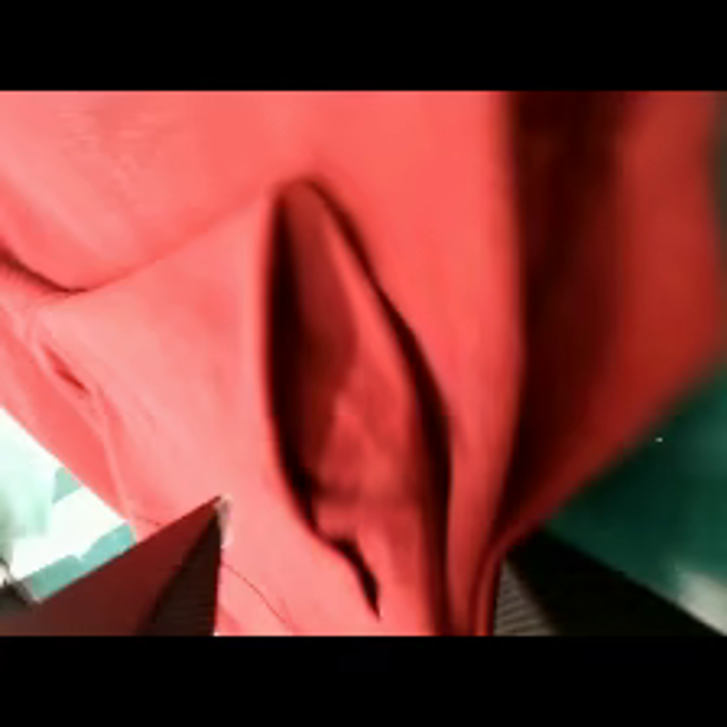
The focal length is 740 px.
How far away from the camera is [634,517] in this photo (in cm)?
14.5

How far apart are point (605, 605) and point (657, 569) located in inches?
1.80

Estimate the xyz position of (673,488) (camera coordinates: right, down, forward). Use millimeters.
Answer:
(65, 15, 136)

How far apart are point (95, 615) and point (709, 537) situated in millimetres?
108

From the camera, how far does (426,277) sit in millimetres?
141

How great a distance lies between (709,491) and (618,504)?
17 mm

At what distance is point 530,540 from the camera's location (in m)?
0.14

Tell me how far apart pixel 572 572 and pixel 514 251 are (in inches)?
2.13

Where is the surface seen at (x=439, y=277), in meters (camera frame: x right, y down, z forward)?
(0.023, -0.024, 0.138)

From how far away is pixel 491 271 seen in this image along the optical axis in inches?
5.06

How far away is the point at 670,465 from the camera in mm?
134

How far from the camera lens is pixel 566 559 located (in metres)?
0.13

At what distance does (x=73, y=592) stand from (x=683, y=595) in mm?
117

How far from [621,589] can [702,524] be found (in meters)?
0.03

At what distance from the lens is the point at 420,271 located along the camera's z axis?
142 millimetres

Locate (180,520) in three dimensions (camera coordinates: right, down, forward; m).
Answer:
(-0.027, 0.023, 0.150)

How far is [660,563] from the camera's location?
0.15m

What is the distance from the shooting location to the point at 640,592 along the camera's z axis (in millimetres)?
114
